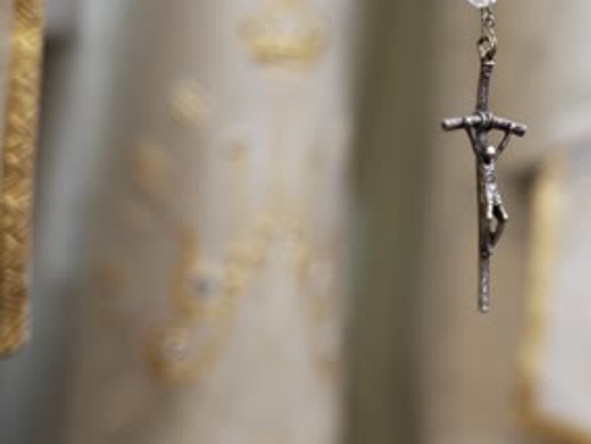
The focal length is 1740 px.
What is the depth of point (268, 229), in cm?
42.7
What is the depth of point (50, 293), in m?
0.45
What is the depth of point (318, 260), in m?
0.43
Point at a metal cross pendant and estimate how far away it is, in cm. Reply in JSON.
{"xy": [486, 169], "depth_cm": 30.7}
